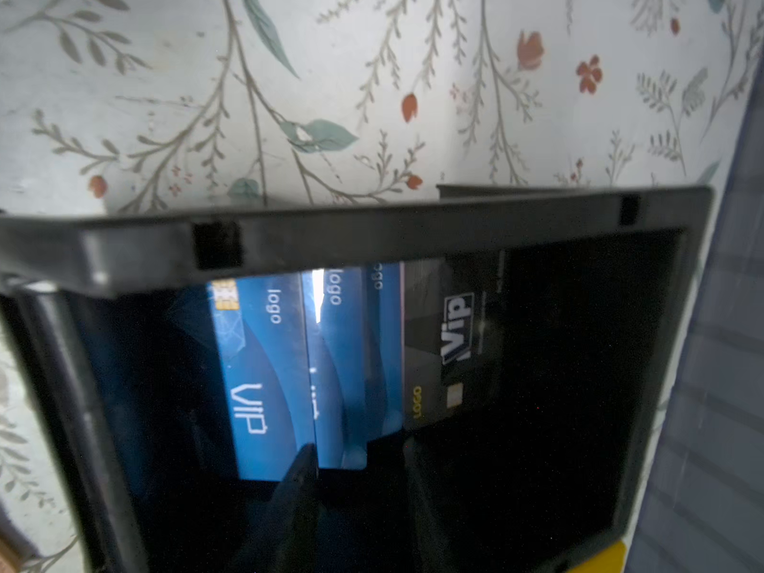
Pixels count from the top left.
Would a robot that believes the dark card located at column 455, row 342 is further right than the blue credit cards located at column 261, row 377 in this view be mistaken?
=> no
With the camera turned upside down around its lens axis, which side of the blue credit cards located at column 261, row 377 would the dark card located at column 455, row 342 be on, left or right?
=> left
